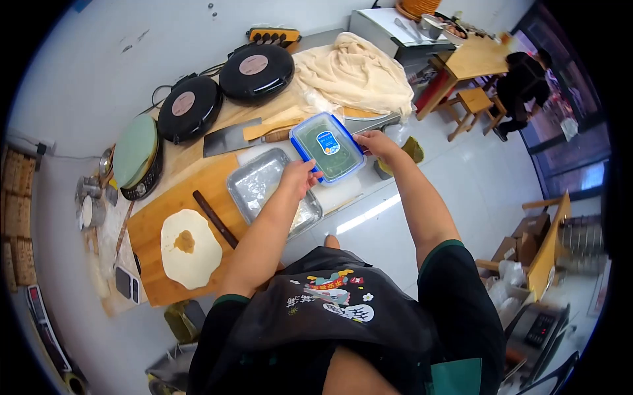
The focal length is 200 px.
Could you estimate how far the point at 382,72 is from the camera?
2.139ft

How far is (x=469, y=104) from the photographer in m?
0.992

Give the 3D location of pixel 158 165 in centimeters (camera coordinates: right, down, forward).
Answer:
(-54.7, -15.2, 58.0)

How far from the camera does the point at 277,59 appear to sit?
556mm

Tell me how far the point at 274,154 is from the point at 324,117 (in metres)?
0.189

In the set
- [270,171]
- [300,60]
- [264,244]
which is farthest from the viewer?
[300,60]

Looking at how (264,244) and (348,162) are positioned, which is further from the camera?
(348,162)

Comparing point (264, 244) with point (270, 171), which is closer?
point (264, 244)

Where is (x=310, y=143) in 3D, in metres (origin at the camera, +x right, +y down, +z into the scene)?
(0.007, -0.189, 0.585)

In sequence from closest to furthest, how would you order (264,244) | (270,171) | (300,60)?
(264,244) < (270,171) < (300,60)

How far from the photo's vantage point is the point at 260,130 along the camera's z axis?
2.007ft

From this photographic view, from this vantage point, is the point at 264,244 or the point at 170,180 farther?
the point at 170,180

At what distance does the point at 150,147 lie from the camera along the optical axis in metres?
0.537

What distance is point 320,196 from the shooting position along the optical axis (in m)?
0.555

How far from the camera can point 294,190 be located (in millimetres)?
427

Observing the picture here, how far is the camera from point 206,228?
570 millimetres

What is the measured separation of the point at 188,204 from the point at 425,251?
674 mm

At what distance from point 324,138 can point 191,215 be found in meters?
0.477

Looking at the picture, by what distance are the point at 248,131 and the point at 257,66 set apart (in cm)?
24.1

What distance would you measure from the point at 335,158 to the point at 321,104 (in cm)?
22.5

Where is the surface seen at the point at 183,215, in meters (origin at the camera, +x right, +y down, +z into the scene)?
(-0.414, 0.028, 0.580)

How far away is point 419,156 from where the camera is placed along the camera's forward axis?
116.0 cm

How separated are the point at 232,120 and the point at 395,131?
2.334ft
